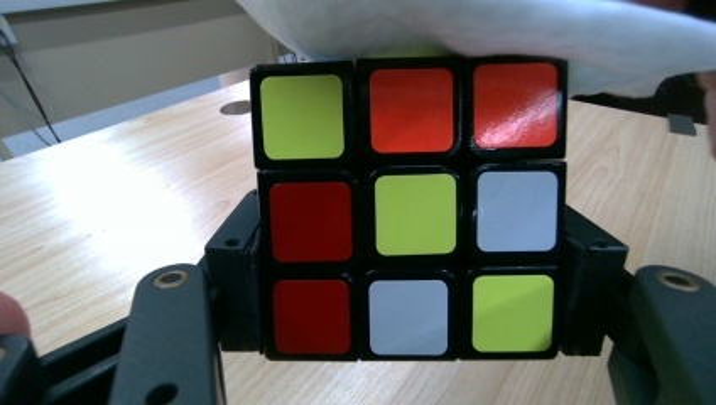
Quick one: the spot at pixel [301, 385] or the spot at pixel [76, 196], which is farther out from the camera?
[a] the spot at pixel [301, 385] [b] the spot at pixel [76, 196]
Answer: b
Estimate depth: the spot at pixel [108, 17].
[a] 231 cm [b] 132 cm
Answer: b
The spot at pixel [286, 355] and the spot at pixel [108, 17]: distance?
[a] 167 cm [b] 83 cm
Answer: a
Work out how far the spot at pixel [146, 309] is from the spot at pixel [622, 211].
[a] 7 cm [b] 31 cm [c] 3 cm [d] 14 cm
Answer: b
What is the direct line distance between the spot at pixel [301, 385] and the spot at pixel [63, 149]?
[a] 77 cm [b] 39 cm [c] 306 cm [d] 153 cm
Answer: b
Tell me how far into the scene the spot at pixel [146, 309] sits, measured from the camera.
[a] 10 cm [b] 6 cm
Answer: b
